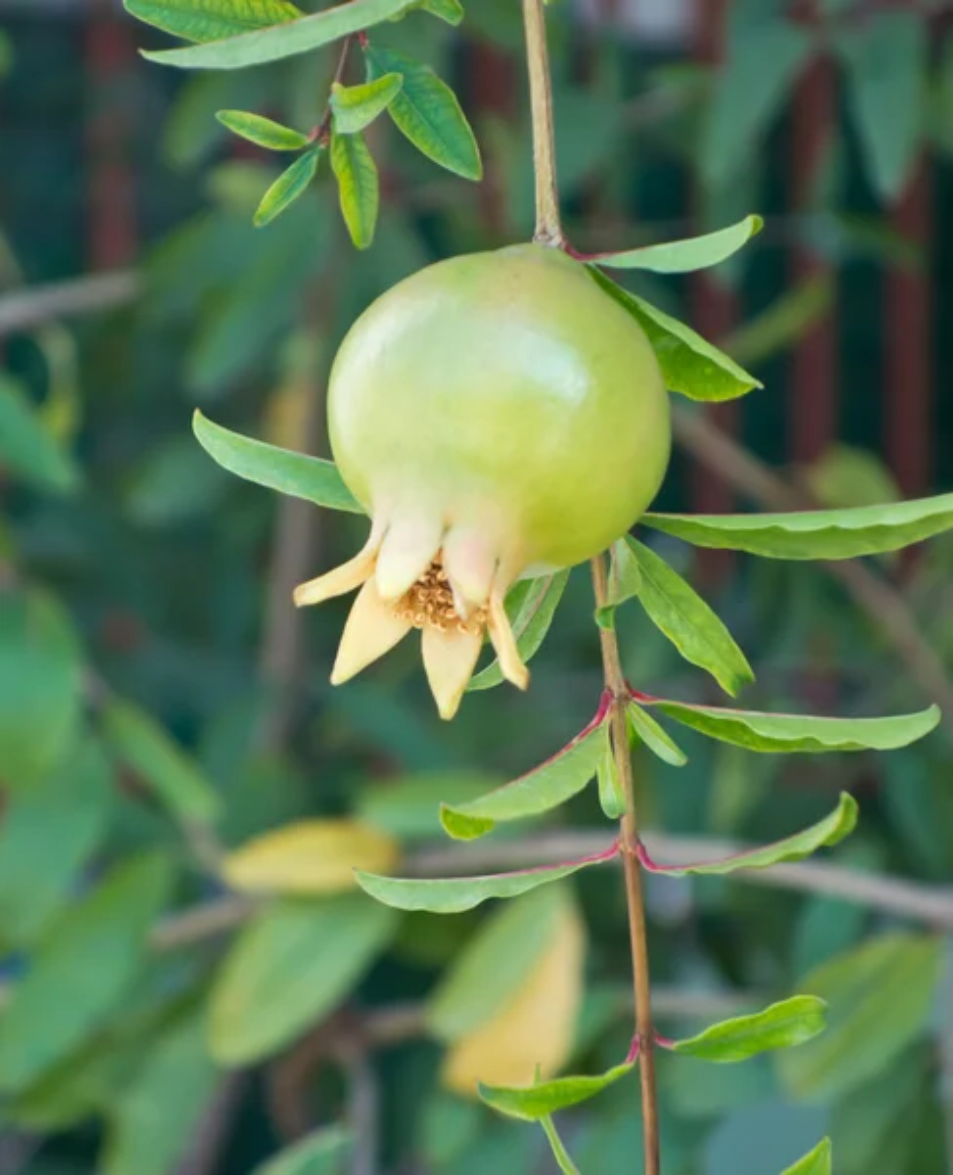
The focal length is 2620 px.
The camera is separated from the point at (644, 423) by 45.6 centimeters.
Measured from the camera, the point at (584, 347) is 45.1 centimeters away.
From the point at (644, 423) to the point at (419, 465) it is 4.0 centimeters.
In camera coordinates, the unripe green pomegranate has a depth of 45.1 centimeters.
